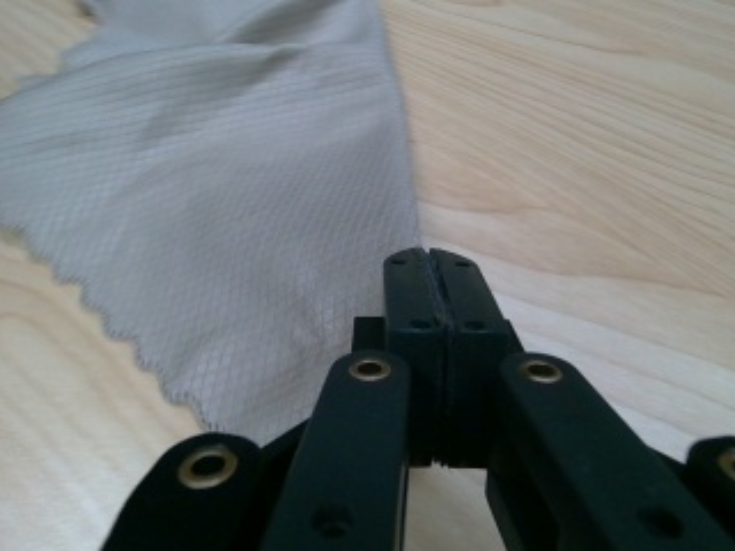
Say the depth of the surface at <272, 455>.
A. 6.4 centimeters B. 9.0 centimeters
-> A. 6.4 centimeters
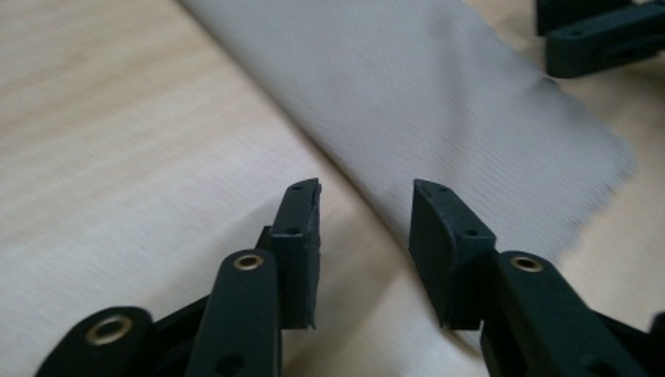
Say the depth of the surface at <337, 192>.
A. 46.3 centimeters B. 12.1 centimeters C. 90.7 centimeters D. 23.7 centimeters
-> B. 12.1 centimeters
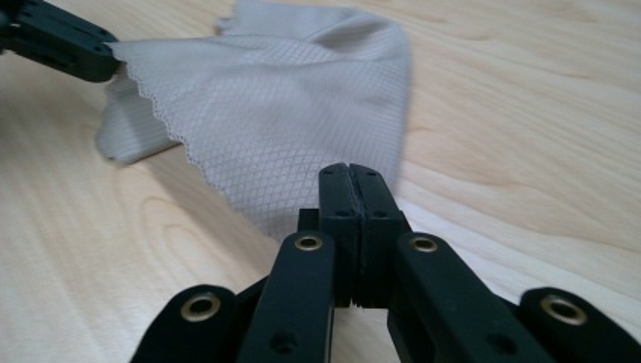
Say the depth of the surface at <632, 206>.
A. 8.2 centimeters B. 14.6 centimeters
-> B. 14.6 centimeters
